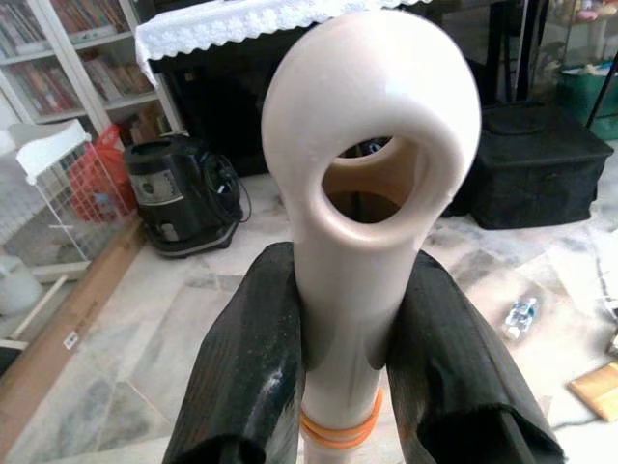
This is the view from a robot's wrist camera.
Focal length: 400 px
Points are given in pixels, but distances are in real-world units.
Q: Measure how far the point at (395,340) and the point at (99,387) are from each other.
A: I'd say 46.8 inches.
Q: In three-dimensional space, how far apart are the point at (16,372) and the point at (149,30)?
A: Around 42.7 inches.
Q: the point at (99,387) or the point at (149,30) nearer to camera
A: The point at (99,387) is closer to the camera.
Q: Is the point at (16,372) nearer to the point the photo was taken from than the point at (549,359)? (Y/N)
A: N
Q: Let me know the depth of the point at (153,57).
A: It's roughly 52.2 inches from the lens.
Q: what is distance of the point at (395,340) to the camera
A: The point at (395,340) sits about 3.1 inches away.
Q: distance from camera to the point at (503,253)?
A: 45.8 inches.
